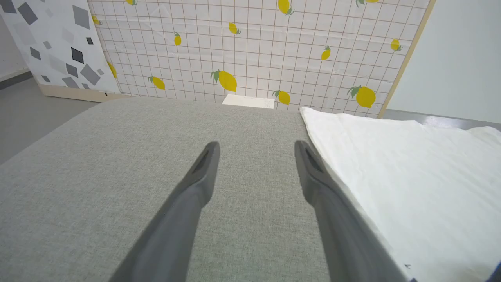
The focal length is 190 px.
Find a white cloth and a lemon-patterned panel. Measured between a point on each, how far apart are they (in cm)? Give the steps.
White cloth: at (410, 176), depth ≈ 22.6 cm
Lemon-patterned panel: at (254, 50), depth ≈ 77.1 cm
Offset across the image ≈ 42.8 cm
Depth offset = 77.1 - 22.6 = 54.5 cm
Total distance = √(offset across the image² + depth offset²) = √(42.8² + 54.5²) = 69.3 cm
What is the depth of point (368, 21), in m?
0.652
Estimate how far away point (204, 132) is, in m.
0.289
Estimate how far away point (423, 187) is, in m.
0.212
